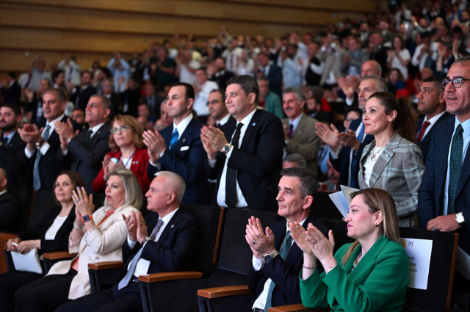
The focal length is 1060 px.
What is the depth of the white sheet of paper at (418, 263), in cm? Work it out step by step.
Endpoints: (416, 238), (412, 287)
Actual size ≈ 20.7 cm
Apparent size = √((416 − 412)² + (287 − 238)²) = 49 px
Depth = focal length × actual size ÷ apparent size = 1060 × 20.7 ÷ 49 = 447.8 cm
